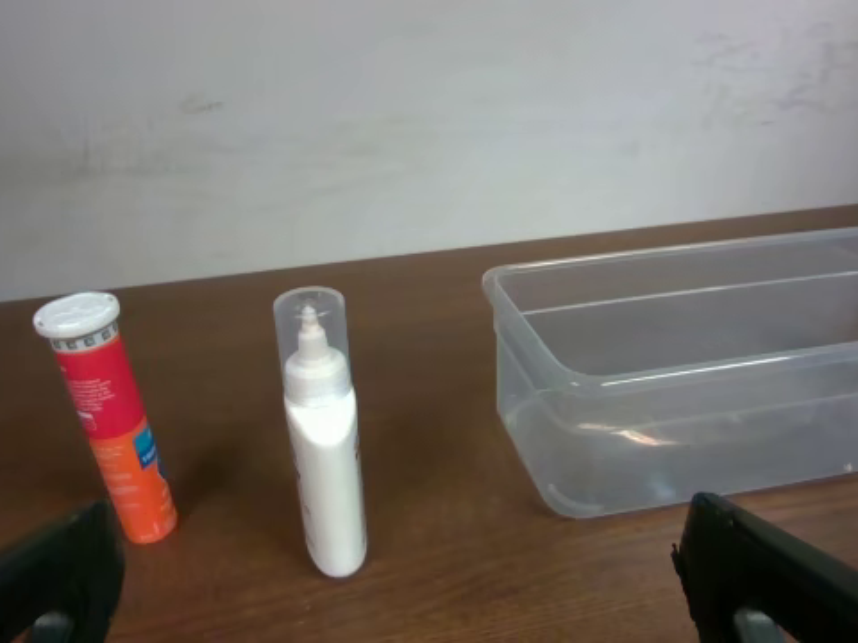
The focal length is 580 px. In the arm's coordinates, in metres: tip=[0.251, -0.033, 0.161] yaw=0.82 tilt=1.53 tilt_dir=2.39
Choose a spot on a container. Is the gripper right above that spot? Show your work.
Container: at (728, 367)
Spot straight below the gripper: below the picture
Gap right in the picture ~ 0.148 m
Gap up in the picture ~ 0.157 m
Picture right, in the arm's axes = (cos(yaw), sin(yaw)) = (cos(0.82), sin(0.82)) = (0.682, 0.731)
Picture up, in the arm's axes = (-sin(yaw), cos(yaw)) = (-0.731, 0.682)
Move = gap right * picture right + gap up * picture up = 0.148 * (0.682, 0.731) + 0.157 * (-0.731, 0.682) = (-0.014, 0.215) m
New position = tip + move = (0.251, -0.033) + (-0.014, 0.215) = (0.237, 0.182) m
Distance to move = sqrt((-0.014)**2 + 0.215**2) = 0.215 m
Lined up (within 0.02 m)? 0.215 >= 0.02, so no
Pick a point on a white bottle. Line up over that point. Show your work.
White bottle: at (319, 383)
Spot straight below the gripper: below the picture
Gap right in the picture ~ -0.037 m
Gap up in the picture ~ 0.130 m
Picture right, in the arm's axes = (cos(yaw), sin(yaw)) = (cos(0.82), sin(0.82)) = (0.682, 0.731)
Picture up, in the arm's axes = (-sin(yaw), cos(yaw)) = (-0.731, 0.682)
Move = gap right * picture right + gap up * picture up = -0.037 * (0.682, 0.731) + 0.130 * (-0.731, 0.682) = (-0.120, 0.062) m
New position = tip + move = (0.251, -0.033) + (-0.120, 0.062) = (0.131, 0.029) m
Distance to move = sqrt((-0.120)**2 + 0.062**2) = 0.135 m
Lined up to begin with (within 0.02 m)? 0.135 >= 0.02, so no
